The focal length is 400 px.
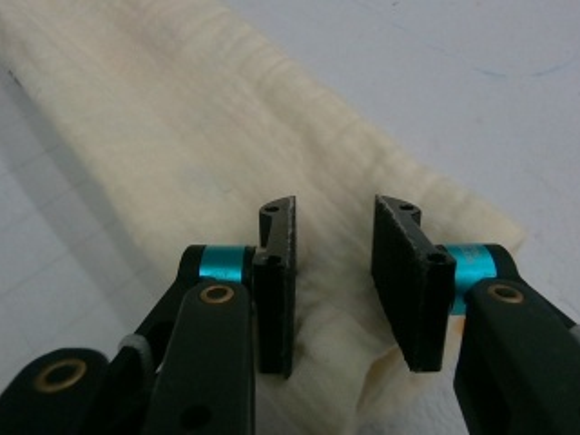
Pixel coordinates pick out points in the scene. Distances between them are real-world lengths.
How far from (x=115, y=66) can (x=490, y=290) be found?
0.142 m

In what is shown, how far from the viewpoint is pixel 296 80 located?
128mm

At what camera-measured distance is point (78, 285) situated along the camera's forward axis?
110 millimetres

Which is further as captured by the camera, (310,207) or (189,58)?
(189,58)

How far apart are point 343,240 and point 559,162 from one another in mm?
92

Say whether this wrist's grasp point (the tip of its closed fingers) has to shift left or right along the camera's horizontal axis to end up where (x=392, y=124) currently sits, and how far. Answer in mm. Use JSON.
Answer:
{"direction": "right", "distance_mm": 27}

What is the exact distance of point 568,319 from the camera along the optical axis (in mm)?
66

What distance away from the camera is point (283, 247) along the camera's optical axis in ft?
0.251

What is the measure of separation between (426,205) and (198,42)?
0.335 ft

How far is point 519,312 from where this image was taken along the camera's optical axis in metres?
0.062

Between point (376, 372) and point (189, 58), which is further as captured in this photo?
point (189, 58)

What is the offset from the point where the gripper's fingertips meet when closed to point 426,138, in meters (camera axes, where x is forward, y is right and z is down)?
(0.028, 0.039, -0.035)

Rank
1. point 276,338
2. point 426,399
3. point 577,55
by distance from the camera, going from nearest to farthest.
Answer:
point 276,338 < point 426,399 < point 577,55

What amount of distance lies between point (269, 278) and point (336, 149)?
0.053m

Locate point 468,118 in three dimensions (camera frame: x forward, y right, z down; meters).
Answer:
(0.146, 0.067, -0.037)

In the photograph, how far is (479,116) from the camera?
5.77 inches

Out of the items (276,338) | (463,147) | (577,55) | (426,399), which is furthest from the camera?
(577,55)

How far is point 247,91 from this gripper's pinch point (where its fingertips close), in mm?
57

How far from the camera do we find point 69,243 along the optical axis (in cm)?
11.7

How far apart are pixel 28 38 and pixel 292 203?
5.07 inches

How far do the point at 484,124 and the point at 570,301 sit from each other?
0.224 ft

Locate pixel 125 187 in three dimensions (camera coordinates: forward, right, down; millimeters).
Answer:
(107, -44, -8)

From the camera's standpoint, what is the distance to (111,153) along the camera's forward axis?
4.48 inches

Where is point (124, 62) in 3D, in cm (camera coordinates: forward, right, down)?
(14.6, -6.1, -5.8)

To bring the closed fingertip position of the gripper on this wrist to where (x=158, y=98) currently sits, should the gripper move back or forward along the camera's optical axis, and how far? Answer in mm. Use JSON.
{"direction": "forward", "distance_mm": 22}

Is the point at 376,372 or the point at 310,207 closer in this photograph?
the point at 376,372

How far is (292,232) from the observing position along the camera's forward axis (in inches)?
3.46
